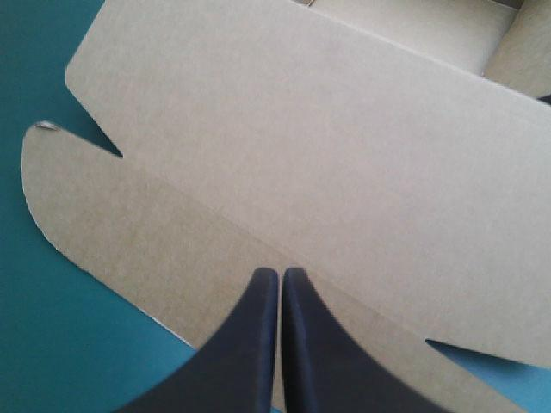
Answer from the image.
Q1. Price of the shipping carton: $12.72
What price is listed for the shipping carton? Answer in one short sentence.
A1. The shipping carton is listed at $12.72.

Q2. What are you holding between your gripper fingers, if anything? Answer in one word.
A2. Nothing

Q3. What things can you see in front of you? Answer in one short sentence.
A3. I can see an open brown cardboard box with its flaps, a teal surface beneath it, and the dark fingers of my gripper.

Q4. Looking at this photo, what's the depth of the lid @ [327, 146]?
A4. ~35.3cm

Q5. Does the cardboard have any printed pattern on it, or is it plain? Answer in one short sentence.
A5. The cardboard looks plain, with no printed pattern on it.

Q6. Checking: how far is the lid @ [327, 146] from the spot at pixel [322, 375]?
A6. ~29.3cm

Q7. Camera-to-spot at pixel [354, 36] range?
A7. ~34.9cm

